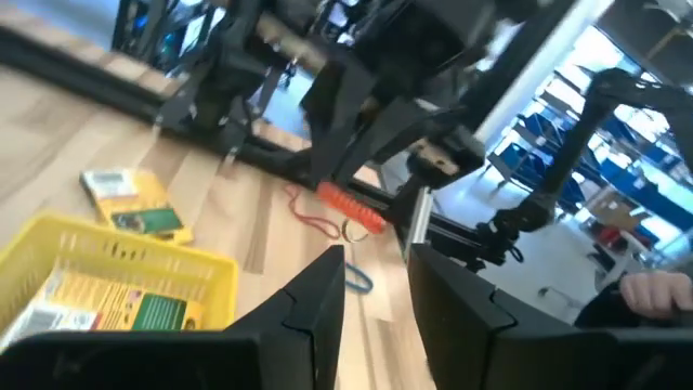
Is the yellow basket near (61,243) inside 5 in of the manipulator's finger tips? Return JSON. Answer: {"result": false}
